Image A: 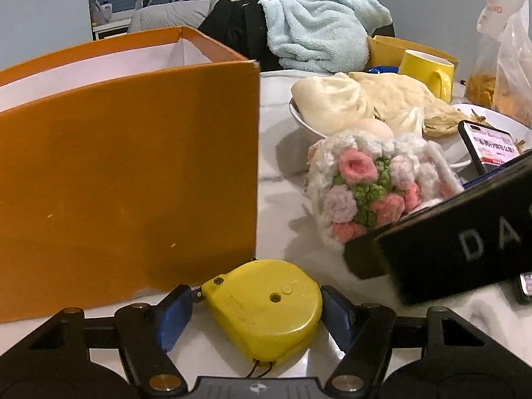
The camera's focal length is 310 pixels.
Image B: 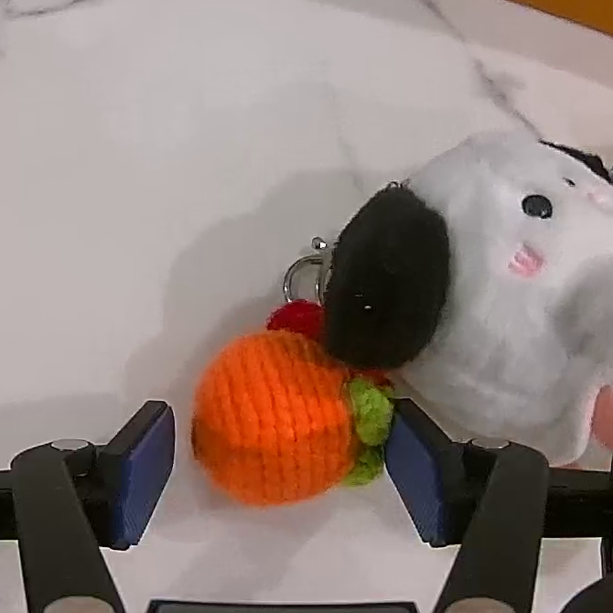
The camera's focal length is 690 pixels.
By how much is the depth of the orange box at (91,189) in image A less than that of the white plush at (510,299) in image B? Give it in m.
0.023 meters

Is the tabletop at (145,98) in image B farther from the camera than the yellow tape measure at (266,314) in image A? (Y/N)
Y

